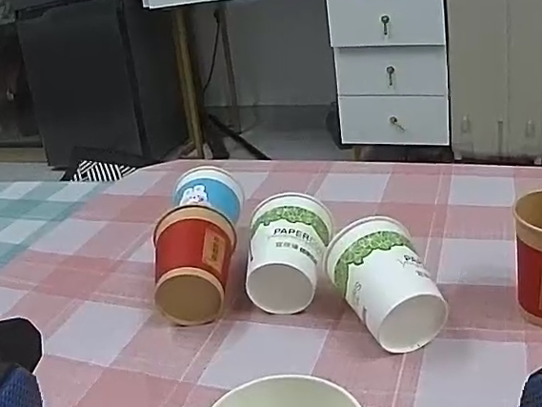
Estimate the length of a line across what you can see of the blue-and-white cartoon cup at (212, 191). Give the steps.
Real size ≈ 6.6 cm
Endpoints: (178, 181), (242, 201)
Size in the image = √((242 - 178)² + (201 - 181)²) = 67 px
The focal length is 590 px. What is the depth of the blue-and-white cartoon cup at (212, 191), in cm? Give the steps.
Distance = focal length · real size / size in the image = 590 · 6.6 / 67 = 58.1 cm
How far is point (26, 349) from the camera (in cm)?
16.8
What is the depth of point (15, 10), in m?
2.023
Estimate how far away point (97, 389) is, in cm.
39.9
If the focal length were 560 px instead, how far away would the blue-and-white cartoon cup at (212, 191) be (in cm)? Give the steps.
Distance = focal length · real size / size in the image = 560 · 6.6 / 67 = 55.2 cm
